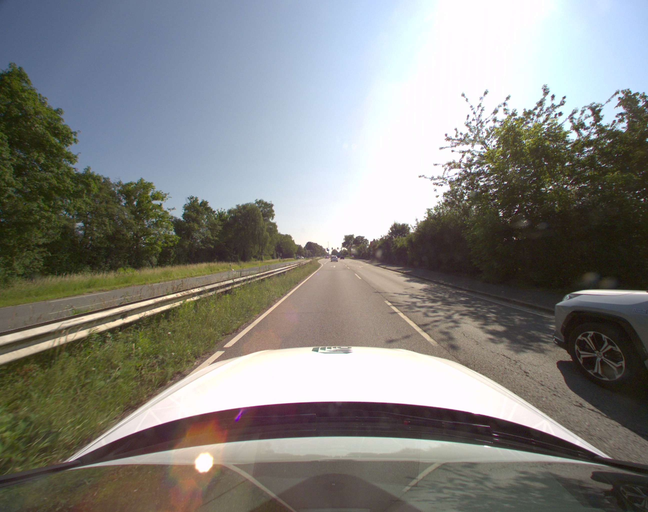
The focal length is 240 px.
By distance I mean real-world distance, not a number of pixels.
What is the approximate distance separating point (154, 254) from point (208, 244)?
39.1 ft

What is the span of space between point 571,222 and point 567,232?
440mm

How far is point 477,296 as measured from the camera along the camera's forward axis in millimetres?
9296

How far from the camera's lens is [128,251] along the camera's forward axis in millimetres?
31288

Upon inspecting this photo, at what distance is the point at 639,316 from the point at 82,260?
1439 inches

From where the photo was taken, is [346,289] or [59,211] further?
[59,211]

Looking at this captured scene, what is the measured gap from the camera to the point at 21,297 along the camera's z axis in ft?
40.6

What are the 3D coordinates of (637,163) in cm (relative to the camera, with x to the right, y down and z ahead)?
(1075, -312, 843)

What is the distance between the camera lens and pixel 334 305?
7.50m

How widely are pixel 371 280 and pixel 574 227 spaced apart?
907 cm

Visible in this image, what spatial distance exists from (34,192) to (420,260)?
2767 centimetres

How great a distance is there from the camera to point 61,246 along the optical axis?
22337mm

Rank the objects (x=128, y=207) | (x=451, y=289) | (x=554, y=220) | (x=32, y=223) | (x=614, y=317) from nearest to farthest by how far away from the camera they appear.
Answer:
1. (x=614, y=317)
2. (x=554, y=220)
3. (x=451, y=289)
4. (x=32, y=223)
5. (x=128, y=207)

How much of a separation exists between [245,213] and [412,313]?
183 ft

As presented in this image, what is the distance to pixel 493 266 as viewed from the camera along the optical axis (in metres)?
12.2

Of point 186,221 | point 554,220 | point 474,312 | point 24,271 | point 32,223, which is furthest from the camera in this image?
point 186,221

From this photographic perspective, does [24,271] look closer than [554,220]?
No

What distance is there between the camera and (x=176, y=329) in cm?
386

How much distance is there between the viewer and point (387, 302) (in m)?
7.80

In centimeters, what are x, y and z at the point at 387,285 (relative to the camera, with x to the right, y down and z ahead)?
(308, 159, 1277)

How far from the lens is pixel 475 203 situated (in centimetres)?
1166

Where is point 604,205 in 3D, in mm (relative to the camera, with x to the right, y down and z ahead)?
(8684, -1527, 7635)

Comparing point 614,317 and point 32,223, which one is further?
point 32,223
